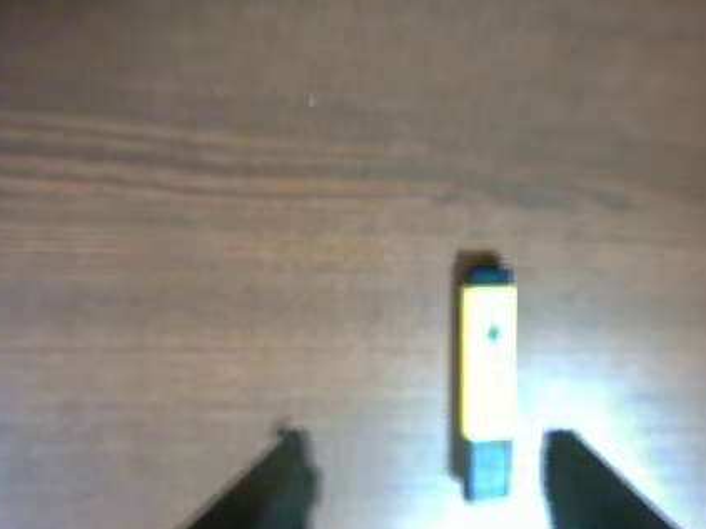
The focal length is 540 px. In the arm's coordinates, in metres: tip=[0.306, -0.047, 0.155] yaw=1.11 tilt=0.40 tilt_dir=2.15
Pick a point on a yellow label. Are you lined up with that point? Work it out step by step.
Yellow label: pixel (488, 302)
Spot straight below the gripper: (360, 299)
Gap right in the image ≈ 0.058 m
Gap up in the image ≈ 0.000 m
Image right, in the arm's axes = (cos(yaw), sin(yaw)) = (cos(1.11), sin(1.11)) = (0.445, 0.896)
Image up, in the arm's axes = (-sin(yaw), cos(yaw)) = (-0.896, 0.445)
Move = gap right × image right + gap up × image up = 0.058 × (0.445, 0.896) + 0.000 × (-0.896, 0.445) = (0.026, 0.052) m
New position = tip + move = (0.306, -0.047) + (0.026, 0.052) = (0.332, 0.005) m
Length of the move = √(0.026² + 0.052²) = 0.058 m
Lined up (within 0.02 m)? 0.058 ≥ 0.02, so no
